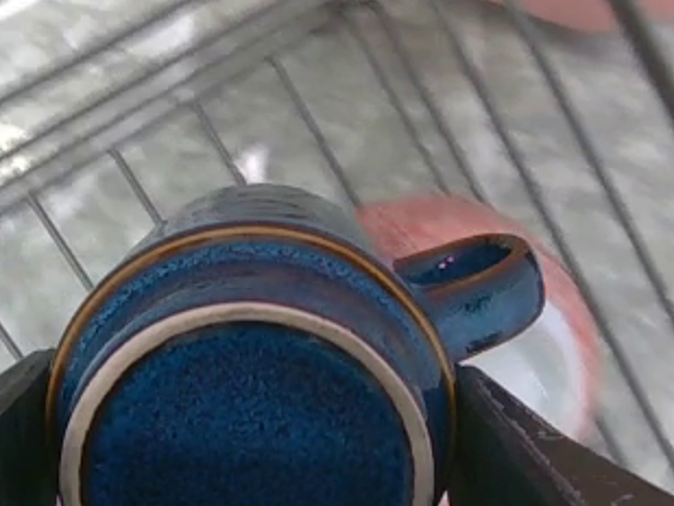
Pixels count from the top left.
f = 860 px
Question: Between pixel [459, 206] and pixel [607, 160], which is further from where the shot was taken?
A. pixel [459, 206]
B. pixel [607, 160]
Answer: B.

Question: Pixel [75, 380] nearer to the lens than pixel [430, 203]?
A. Yes
B. No
Answer: A.

Question: From the camera, how far is pixel [66, 7]?
A. 0.054 m
B. 0.094 m
C. 0.287 m
D. 0.164 m
Answer: C.

